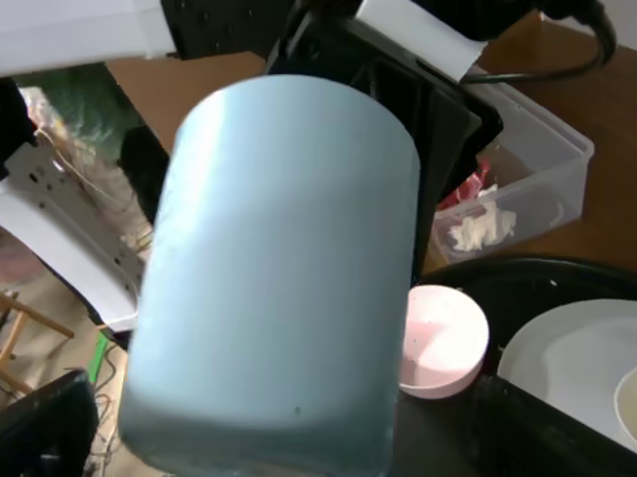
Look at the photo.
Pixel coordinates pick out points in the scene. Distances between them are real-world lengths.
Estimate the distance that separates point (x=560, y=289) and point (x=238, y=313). 0.471 metres.
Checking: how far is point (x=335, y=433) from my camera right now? 0.080 metres.
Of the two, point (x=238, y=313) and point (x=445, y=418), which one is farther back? Point (x=445, y=418).
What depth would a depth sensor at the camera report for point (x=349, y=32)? 0.149 metres.
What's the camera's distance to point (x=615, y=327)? 0.415 metres.
